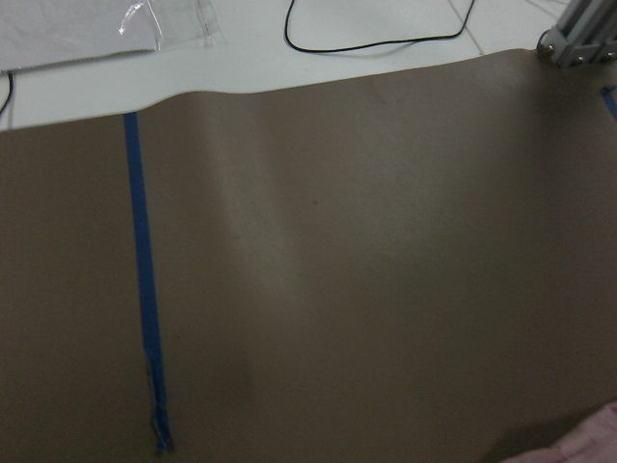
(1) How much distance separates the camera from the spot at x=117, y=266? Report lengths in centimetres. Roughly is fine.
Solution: From where the picture was taken, the spot at x=117, y=266 is about 29 cm away.
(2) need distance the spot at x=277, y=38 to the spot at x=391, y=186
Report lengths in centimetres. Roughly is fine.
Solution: The real-world distance between the spot at x=277, y=38 and the spot at x=391, y=186 is approximately 32 cm.
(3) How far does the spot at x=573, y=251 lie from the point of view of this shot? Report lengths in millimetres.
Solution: The depth of the spot at x=573, y=251 is 318 mm.
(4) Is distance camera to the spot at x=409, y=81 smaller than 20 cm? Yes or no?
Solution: no
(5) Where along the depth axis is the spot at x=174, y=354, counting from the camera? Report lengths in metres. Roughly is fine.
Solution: Seen from the camera, the spot at x=174, y=354 lies at a depth of 0.27 m.
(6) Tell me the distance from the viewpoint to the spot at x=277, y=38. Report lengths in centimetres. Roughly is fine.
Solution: Along the camera's viewing axis, the spot at x=277, y=38 is 55 cm out.
